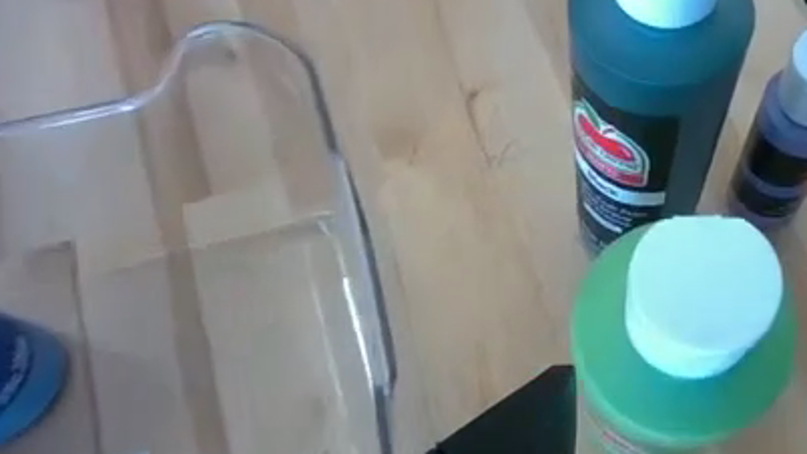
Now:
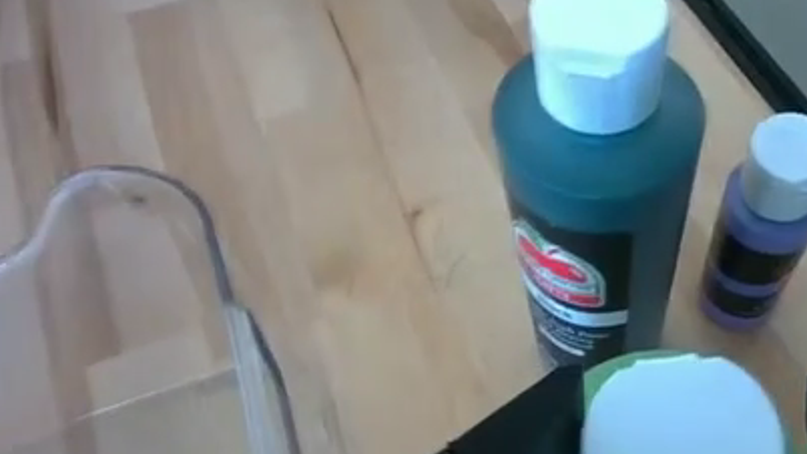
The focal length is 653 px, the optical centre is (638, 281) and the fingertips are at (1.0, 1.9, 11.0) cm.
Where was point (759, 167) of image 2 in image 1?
[797, 74]
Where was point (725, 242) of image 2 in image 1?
[758, 143]
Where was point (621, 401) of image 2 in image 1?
[658, 250]
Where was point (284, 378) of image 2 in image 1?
[368, 227]
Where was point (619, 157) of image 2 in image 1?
[675, 50]
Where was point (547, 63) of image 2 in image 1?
out of view
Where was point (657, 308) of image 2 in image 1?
[691, 197]
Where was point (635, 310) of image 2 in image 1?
[672, 193]
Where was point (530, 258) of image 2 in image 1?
[586, 136]
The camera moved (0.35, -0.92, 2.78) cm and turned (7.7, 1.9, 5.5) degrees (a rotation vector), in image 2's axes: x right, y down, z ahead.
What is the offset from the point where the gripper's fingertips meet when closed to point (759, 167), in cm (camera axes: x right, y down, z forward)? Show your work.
In image 1: (797, 74)
Lens distortion: small, but there's too little parallax to triangulate reliably
Depth by eye ~ 19.2 cm
Right of the camera = (x - centre x) * depth / focal length = (759 - 638) * 19.2 / 653 = 3.6 cm
Down from the camera = (y - centre y) * depth / focal length = (167 - 281) * 19.2 / 653 = -3.4 cm
From the fingertips = (right, down, depth) - fingertips = (3.6, -3.4, 19.2) - (1.0, 1.9, 11.0) = (2.6, -5.3, 8.2) cm
Between the fingers? no
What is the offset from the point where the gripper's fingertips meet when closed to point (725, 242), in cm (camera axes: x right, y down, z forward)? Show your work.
In image 1: (758, 143)
Lens distortion: small, but there's too little parallax to triangulate reliably
Depth by eye ~ 22.6 cm
Right of the camera = (x - centre x) * depth / focal length = (725 - 638) * 22.6 / 653 = 3.0 cm
Down from the camera = (y - centre y) * depth / focal length = (242 - 281) * 22.6 / 653 = -1.3 cm
From the fingertips = (right, down, depth) - fingertips = (3.0, -1.3, 22.6) - (1.0, 1.9, 11.0) = (2.0, -3.2, 11.6) cm
Between the fingers? no
